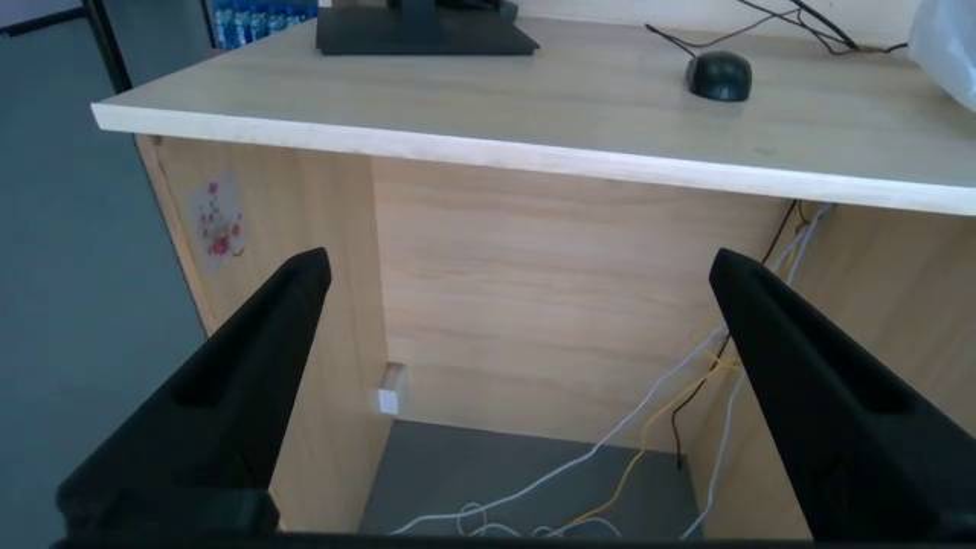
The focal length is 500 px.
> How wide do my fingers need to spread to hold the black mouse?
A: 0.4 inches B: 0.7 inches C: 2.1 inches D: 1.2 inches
C
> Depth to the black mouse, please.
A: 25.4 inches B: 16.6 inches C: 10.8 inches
B
